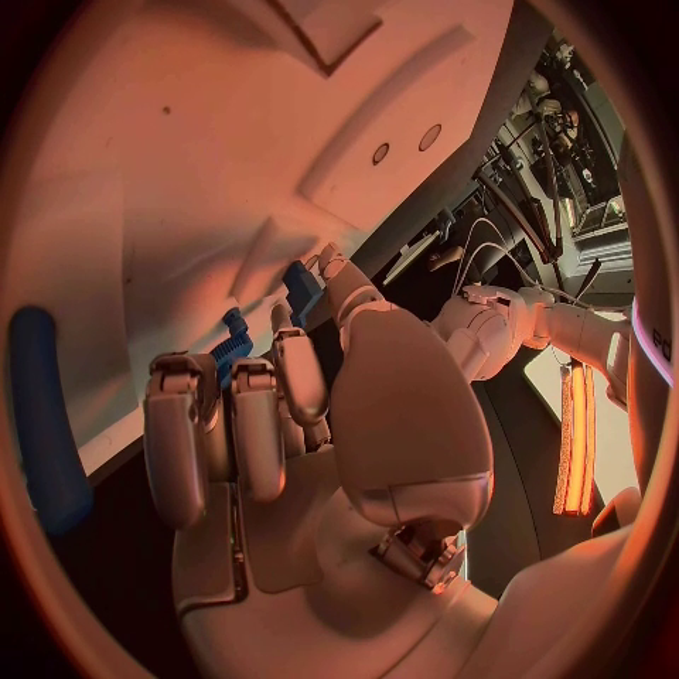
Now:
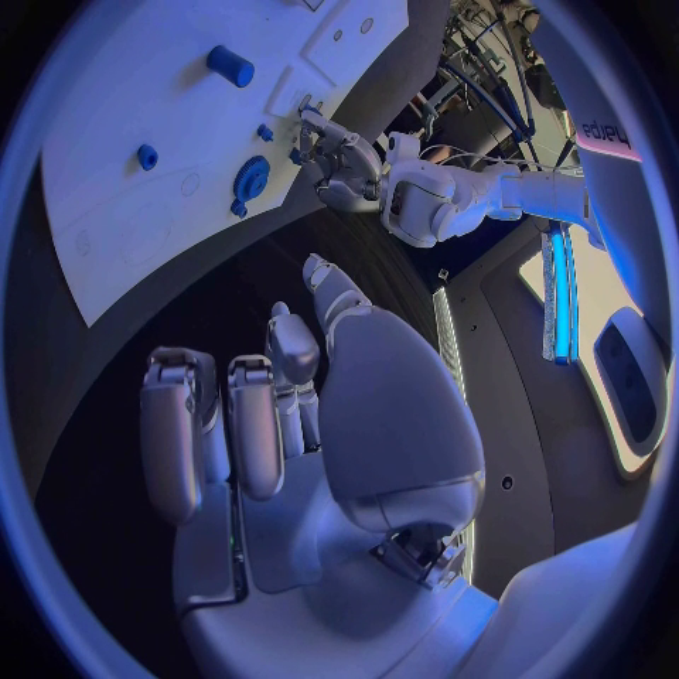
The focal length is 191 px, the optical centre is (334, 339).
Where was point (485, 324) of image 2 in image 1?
[488, 429]
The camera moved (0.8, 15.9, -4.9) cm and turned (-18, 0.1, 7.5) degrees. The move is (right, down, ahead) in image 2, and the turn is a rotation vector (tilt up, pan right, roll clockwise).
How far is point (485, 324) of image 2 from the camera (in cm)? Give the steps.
In image 1: (488, 429)
Lens distortion: too large to triangulate
Depth: about 165.4 cm
